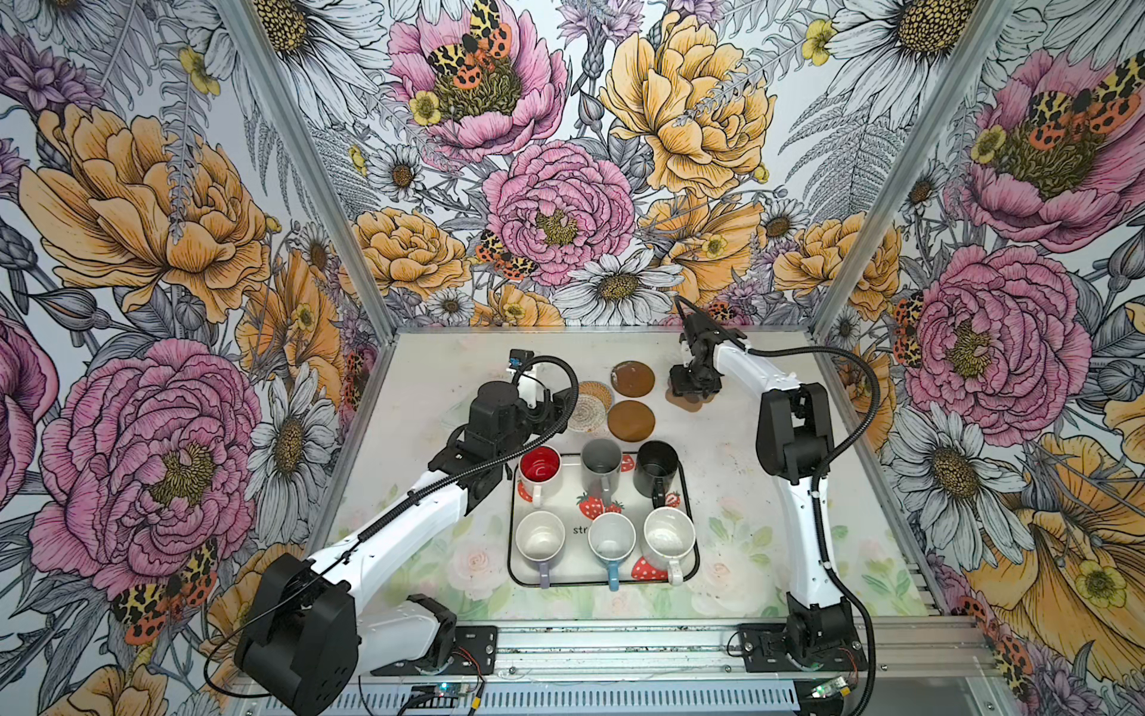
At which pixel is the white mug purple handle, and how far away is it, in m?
(540, 536), 0.866 m
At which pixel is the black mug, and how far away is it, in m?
(656, 466), 0.948 m
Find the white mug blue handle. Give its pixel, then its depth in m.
(612, 539), 0.865 m
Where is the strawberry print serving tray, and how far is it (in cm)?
(575, 538), 87.8 cm
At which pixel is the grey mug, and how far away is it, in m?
(600, 460), 0.910 m
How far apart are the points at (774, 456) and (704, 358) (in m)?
0.262
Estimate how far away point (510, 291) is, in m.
1.191
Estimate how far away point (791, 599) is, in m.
0.697
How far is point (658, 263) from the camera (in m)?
1.131
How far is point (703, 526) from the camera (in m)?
0.891
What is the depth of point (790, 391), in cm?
67.1
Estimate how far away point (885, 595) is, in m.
0.811
